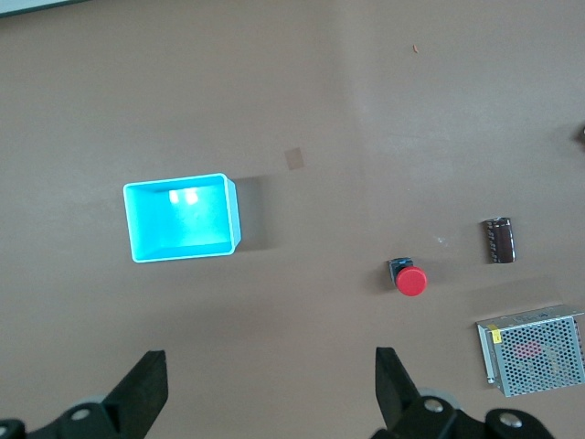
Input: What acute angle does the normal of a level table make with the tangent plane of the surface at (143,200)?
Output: 7 deg
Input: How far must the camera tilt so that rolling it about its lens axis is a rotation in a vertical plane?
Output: 84 deg
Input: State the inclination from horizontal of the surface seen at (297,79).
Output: 0 deg
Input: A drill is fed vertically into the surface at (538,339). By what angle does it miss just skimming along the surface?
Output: 88 deg
